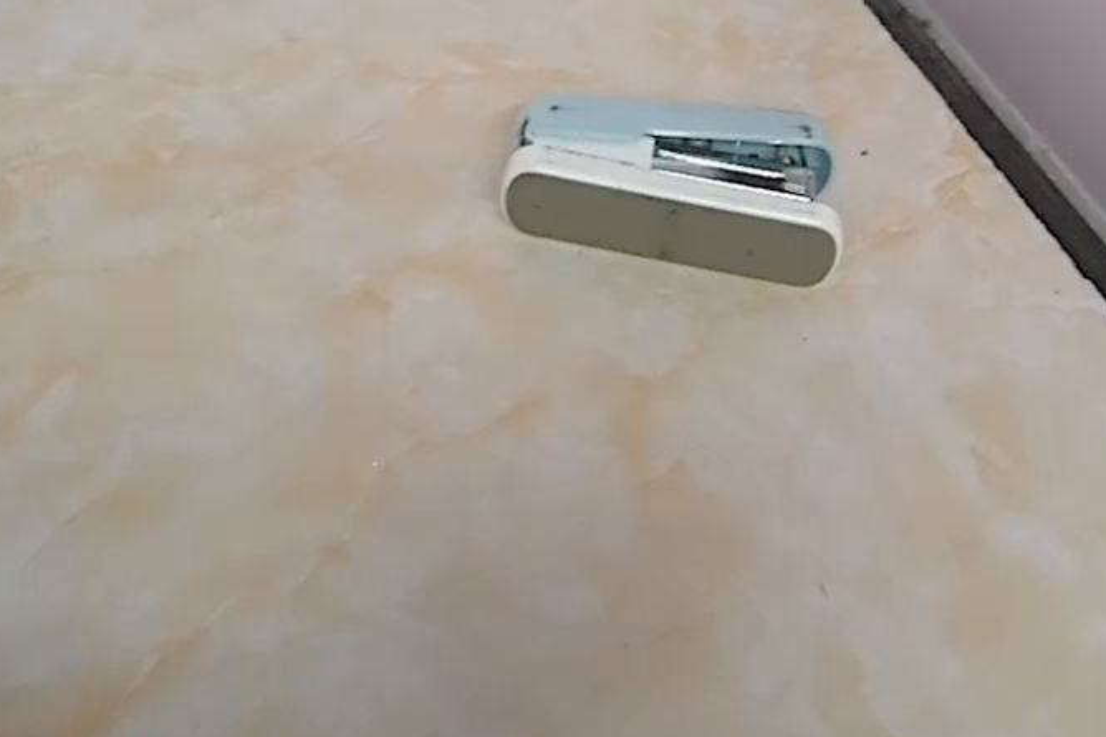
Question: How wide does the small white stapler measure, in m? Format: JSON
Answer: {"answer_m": 0.050}

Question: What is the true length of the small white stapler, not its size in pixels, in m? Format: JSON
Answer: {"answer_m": 0.097}

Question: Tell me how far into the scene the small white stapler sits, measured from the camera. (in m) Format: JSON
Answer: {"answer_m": 0.344}

